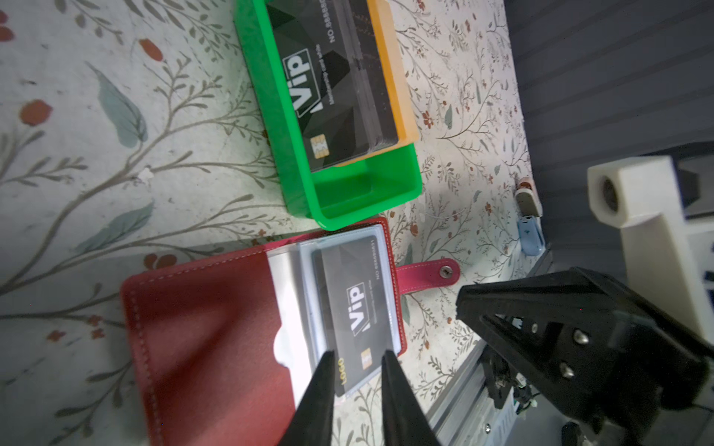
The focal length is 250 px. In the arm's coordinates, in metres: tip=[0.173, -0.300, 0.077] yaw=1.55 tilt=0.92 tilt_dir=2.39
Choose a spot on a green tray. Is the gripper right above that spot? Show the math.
Green tray: at (359, 208)
Spot straight below the gripper: (286, 338)
Error right in the picture ≈ 0.025 m
Error up in the picture ≈ 0.066 m
Picture right, in the arm's axes = (cos(yaw), sin(yaw)) = (cos(1.55), sin(1.55)) = (0.021, 1.000)
Picture up, in the arm's axes = (-sin(yaw), cos(yaw)) = (-1.000, 0.021)
Move = error right × picture right + error up × picture up = 0.025 × (0.021, 1.000) + 0.066 × (-1.000, 0.021) = (-0.065, 0.026) m
New position = tip + move = (0.173, -0.300) + (-0.065, 0.026) = (0.108, -0.274) m
Distance to move = √((-0.065)² + 0.026²) = 0.070 m
Lined up (within 0.02 m)? 0.070 ≥ 0.02, so no
